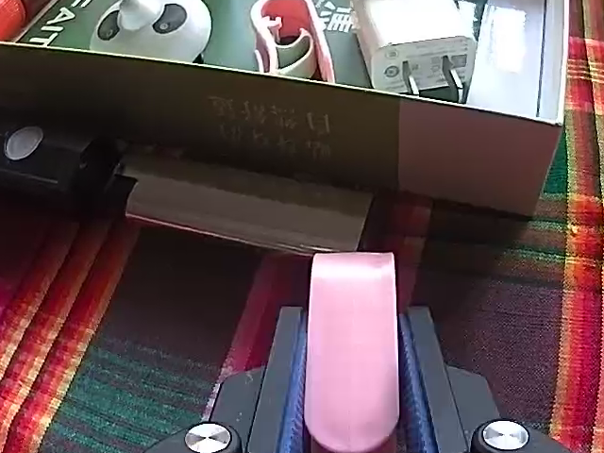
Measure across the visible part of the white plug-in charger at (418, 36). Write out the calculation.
Actual size ~ 3.4 cm
Endpoints: (360, 44), (470, 29)
Apparent size = sqrt((470 - 360)**2 + (44 - 29)**2) = 111 px
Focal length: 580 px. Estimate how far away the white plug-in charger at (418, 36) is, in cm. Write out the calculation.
Depth = focal length * actual size / apparent size = 580 * 3.4 / 111 = 17.8 cm
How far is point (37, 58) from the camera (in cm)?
15.7
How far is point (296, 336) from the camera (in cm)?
10.9
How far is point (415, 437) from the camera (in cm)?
8.5
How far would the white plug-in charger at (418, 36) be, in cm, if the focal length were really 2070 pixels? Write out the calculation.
Depth = focal length * actual size / apparent size = 2070 * 3.4 / 111 = 63.4 cm
